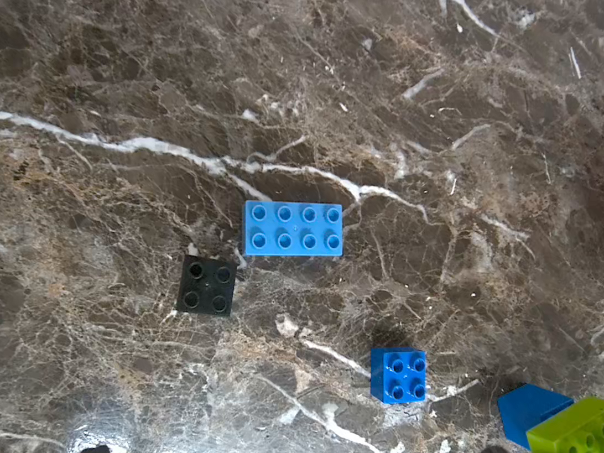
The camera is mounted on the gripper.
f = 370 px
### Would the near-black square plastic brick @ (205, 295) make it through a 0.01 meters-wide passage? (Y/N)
N

